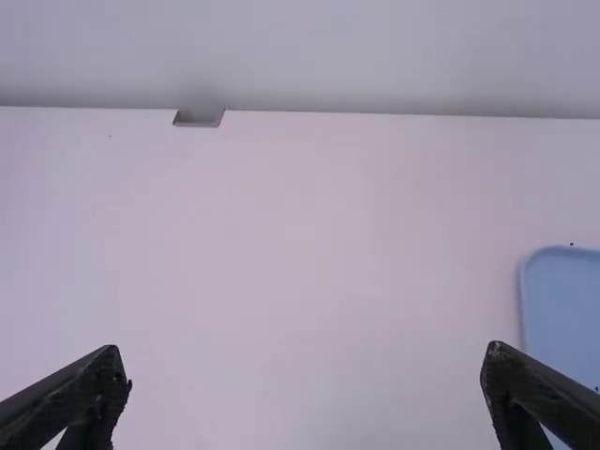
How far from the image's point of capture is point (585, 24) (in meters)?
0.344

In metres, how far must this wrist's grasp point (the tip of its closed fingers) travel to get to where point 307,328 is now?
0.231

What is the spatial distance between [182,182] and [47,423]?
1.233ft

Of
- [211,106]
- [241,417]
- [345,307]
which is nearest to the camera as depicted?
[241,417]

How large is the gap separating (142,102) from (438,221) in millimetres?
431

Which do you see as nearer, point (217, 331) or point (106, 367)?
point (106, 367)

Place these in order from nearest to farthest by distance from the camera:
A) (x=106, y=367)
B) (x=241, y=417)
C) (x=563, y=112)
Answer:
(x=106, y=367) < (x=241, y=417) < (x=563, y=112)

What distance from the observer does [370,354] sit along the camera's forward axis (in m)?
0.304

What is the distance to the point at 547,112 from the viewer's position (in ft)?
1.404

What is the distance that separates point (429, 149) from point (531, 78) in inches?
5.22

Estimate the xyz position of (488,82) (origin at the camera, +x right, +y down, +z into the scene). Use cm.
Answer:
(21.0, -16.5, 40.8)

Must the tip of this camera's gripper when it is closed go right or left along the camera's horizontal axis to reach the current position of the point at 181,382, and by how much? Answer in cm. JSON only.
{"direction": "left", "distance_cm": 10.2}

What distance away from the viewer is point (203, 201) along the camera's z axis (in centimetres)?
40.5

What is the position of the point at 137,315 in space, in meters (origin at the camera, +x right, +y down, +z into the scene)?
(-0.154, 0.081, 0.344)

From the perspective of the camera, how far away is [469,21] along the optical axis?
0.358 m

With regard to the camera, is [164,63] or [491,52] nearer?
[491,52]

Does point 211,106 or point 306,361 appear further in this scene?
point 211,106

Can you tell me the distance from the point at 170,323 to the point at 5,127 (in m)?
0.410

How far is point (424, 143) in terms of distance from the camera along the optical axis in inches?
16.21

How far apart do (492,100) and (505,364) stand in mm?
428

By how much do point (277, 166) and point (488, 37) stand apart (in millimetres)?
253

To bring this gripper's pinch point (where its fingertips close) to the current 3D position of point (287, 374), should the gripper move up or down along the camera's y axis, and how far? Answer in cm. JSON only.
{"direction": "down", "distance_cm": 8.5}

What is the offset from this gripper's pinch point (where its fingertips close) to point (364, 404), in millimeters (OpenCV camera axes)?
(48, 102, 190)

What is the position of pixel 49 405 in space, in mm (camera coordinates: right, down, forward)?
(-47, 33, 68)

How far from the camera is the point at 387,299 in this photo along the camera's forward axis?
326mm

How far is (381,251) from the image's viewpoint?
1.148 ft

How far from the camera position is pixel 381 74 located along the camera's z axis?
423 mm
